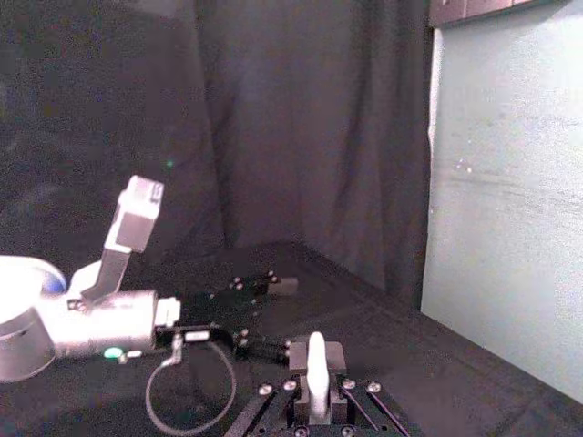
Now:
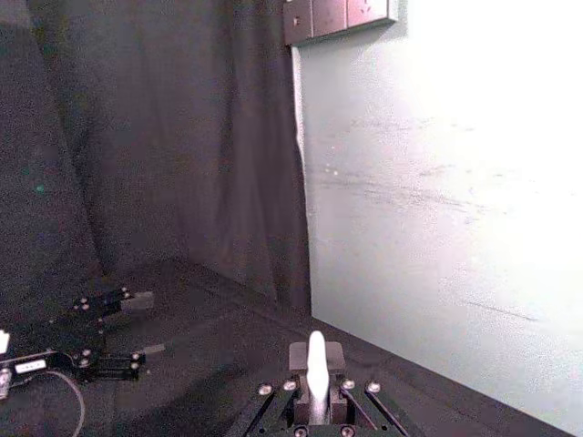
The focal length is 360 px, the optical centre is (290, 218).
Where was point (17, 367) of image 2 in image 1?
[187, 335]
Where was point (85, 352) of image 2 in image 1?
[243, 332]
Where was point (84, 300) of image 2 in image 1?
[237, 280]
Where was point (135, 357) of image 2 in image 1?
[288, 344]
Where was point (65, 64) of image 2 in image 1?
[215, 51]
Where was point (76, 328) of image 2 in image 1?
[233, 306]
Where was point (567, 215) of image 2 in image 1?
out of view
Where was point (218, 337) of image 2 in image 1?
[343, 328]
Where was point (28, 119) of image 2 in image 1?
[181, 102]
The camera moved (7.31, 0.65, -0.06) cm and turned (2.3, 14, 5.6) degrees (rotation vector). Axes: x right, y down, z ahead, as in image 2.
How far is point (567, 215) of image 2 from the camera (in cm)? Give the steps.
Match in image 1: out of view, so can't triangulate
Estimated depth ≈ 56.1 cm
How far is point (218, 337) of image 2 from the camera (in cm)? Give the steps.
Match in image 1: (343, 328)
Lens distortion: small
Without the rotation = (343, 328) rotated by (-2.3, -14, -5.6) degrees = (266, 341)
Shift in x = 266 − 218 = 48 px
Pixels from centre = 266 − 290 = -24 px
Depth = (focal length × move right − pixels from centre × move ahead) / shift = (360 × 7.31 − (-24) × (-0.06)) / 48 = (2631.6 − 1.44) / 48 = 2630.16 / 48 = 54.8 cm
